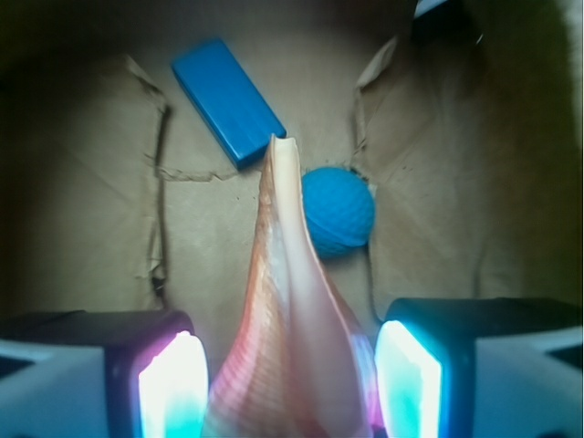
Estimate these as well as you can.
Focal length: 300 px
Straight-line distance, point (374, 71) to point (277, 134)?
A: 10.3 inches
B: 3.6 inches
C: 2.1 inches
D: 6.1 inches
C
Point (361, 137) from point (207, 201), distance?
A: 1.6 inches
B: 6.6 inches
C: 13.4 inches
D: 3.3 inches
D
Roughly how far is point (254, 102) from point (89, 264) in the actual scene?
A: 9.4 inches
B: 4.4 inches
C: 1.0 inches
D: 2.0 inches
B
